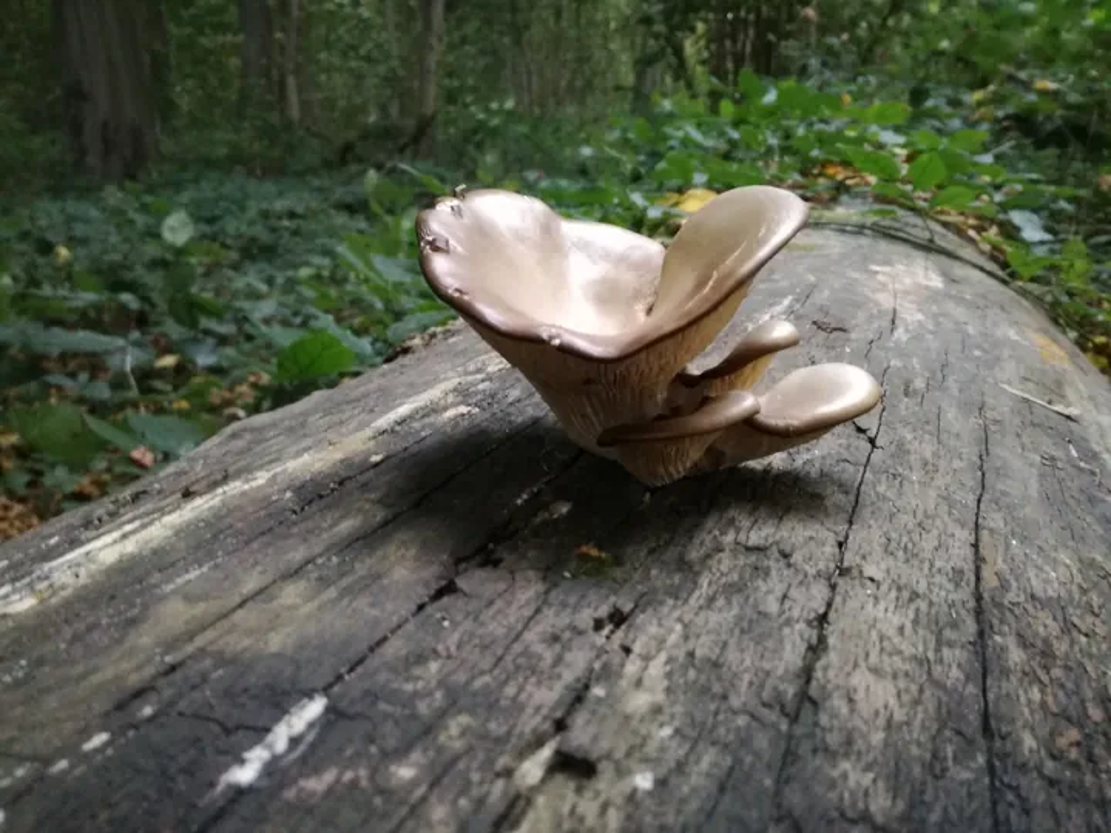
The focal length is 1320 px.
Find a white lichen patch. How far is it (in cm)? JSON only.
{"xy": [275, 742], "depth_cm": 25.5}
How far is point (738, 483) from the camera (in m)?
0.36
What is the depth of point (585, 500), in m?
0.34
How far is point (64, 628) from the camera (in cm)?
28.9
